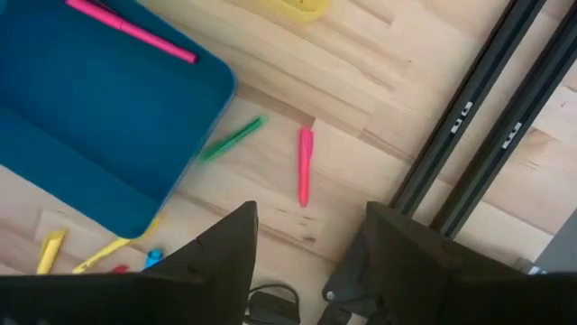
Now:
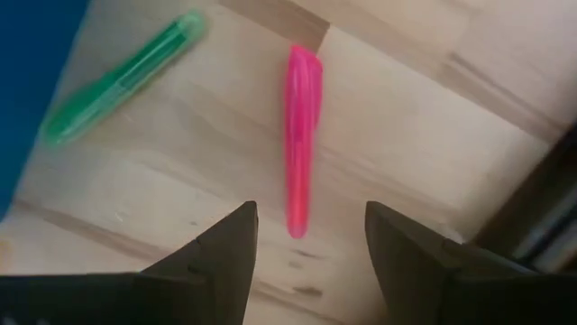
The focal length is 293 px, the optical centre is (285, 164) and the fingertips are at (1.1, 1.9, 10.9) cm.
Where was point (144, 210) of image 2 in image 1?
[232, 194]
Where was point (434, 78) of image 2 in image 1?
[358, 138]
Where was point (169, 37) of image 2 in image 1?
[255, 123]
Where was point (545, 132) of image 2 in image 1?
[408, 160]
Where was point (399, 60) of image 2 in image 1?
[343, 131]
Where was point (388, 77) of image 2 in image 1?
[339, 137]
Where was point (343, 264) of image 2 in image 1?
[327, 223]
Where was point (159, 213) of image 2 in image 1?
[238, 196]
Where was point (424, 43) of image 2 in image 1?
[352, 125]
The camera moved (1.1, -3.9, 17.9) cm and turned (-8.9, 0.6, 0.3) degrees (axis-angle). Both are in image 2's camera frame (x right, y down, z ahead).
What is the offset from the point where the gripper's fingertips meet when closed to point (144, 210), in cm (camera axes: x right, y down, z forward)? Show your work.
Match in image 1: (232, 194)
Lens distortion: small
Without the rotation = (232, 194) rotated by (8.9, -0.6, -0.3) degrees = (229, 149)
Shift in x = 229 - 144 = 85 px
Pixels from centre = 229 - 285 = -56 px
Depth = (focal length * move right - pixels from centre * move ahead) / shift = (293 * 1.1 - (-56) * 17.9) / 85 = (322.3 - (-1002.4)) / 85 = 1324.7 / 85 = 15.6 cm
Right of the camera = (x - centre x) * depth / focal length = (144 - 285) * 15.6 / 293 = -7.5 cm
Down from the camera = (y - centre y) * depth / focal length = (210 - 164) * 15.6 / 293 = 2.4 cm
From the fingertips = (right, down, depth) - fingertips = (-7.5, 2.4, 15.6) - (1.1, 1.9, 10.9) = (-8.6, 0.5, 4.7) cm
Between the fingers? no
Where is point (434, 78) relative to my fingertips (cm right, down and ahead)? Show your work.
Match in image 1: (358, 138)
Lens distortion: small
Without the rotation = (358, 138) rotated by (8.9, -0.6, -0.3) degrees = (356, 91)
Shift in x = 356 - 434 = -78 px
Pixels from centre = 356 - 285 = 71 px
Depth = (focal length * move right - pixels from centre * move ahead) / shift = (293 * 1.1 - 71 * 17.9) / (-78) = (322.3 - 1270.9) / (-78) = -948.6 / (-78) = 12.2 cm
Right of the camera = (x - centre x) * depth / focal length = (434 - 285) * 12.2 / 293 = 6.2 cm
Down from the camera = (y - centre y) * depth / focal length = (78 - 164) * 12.2 / 293 = -3.6 cm
From the fingertips = (right, down, depth) - fingertips = (6.2, -3.6, 12.2) - (1.1, 1.9, 10.9) = (5.1, -5.5, 1.3) cm
Between the fingers? no
